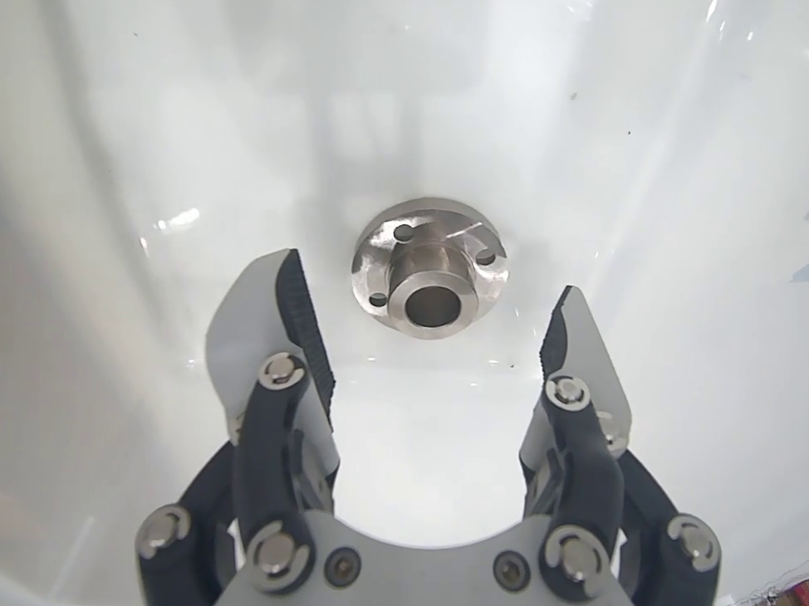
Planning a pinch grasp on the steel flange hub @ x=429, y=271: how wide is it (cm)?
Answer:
Approx. 5 cm.
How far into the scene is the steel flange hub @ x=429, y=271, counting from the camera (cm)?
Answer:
Approx. 12 cm.
